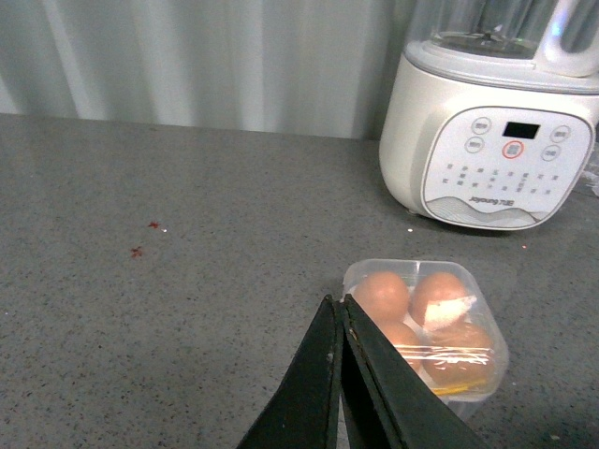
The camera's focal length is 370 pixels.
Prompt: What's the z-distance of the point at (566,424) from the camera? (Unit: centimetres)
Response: About 25.5 centimetres.

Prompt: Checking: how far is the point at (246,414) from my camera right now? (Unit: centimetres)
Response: About 24.3 centimetres.

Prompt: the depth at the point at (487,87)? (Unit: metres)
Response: About 0.341 metres.

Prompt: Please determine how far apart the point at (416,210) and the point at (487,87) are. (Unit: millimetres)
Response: About 149 millimetres.

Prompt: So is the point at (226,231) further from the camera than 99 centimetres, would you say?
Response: No.

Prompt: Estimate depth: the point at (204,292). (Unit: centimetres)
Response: About 33.1 centimetres.

